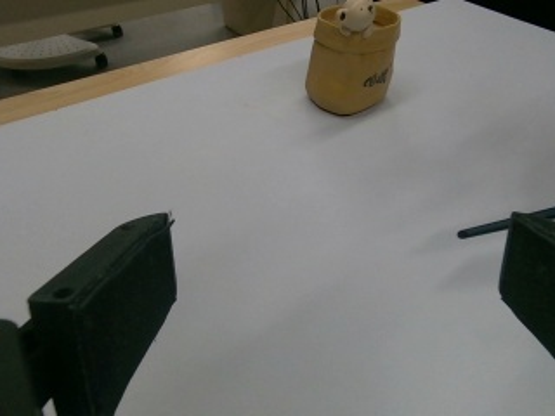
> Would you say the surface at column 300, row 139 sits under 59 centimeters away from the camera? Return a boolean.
true
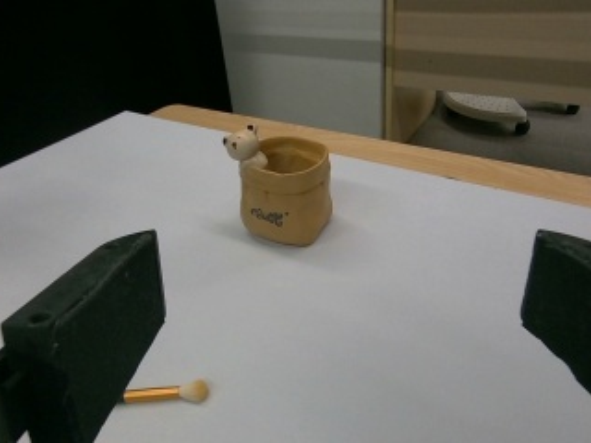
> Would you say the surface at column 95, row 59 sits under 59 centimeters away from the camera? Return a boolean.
false
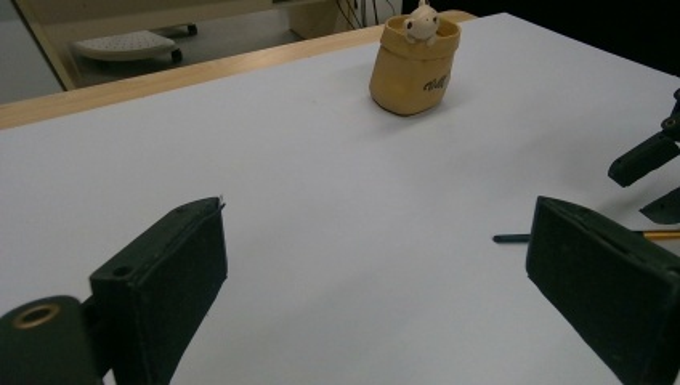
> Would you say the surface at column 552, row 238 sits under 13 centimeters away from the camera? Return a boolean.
true
